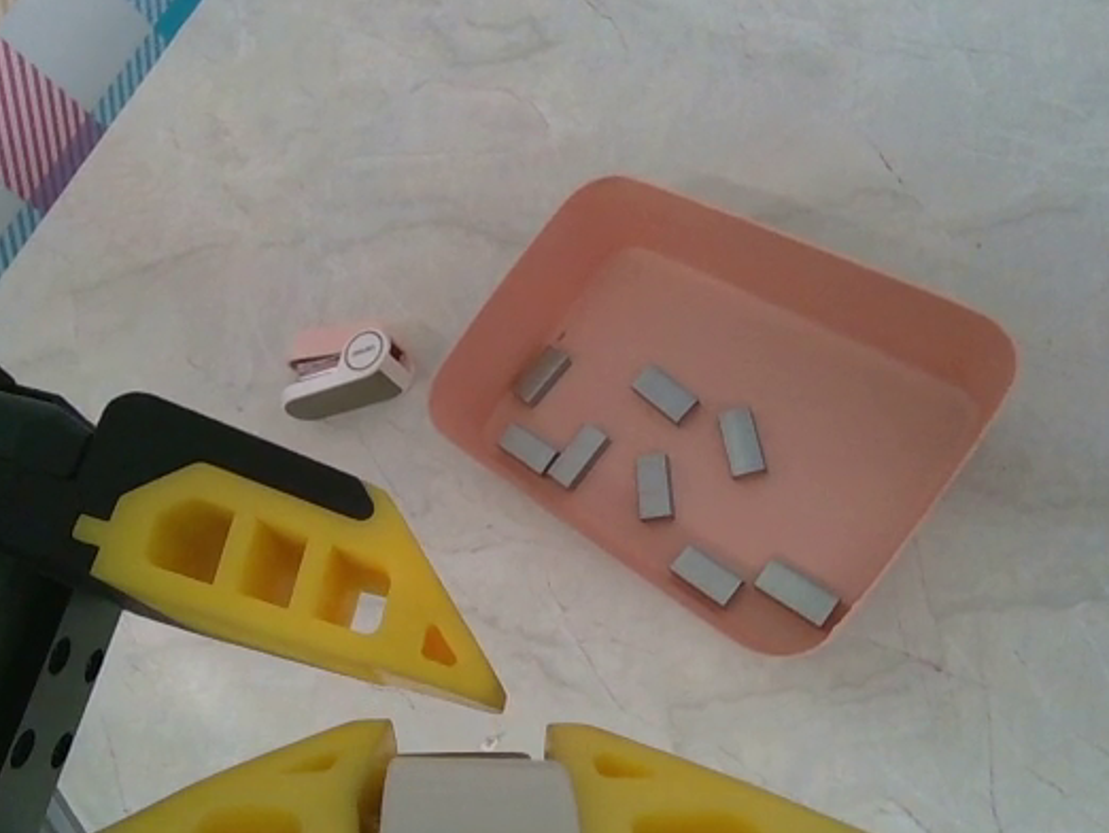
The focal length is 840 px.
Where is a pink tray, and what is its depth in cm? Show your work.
Location: (872, 381)
Edge pixels: (531, 246), (918, 520)
Apparent span = sqrt((918 - 531)**2 + (520 - 246)**2) = 474 px
Real span ~ 18.0 cm
Depth = focal length * real span / apparent span = 840 * 18.0 / 474 = 31.9 cm
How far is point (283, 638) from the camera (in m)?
0.115
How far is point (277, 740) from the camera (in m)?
0.371
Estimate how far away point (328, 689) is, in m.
0.369
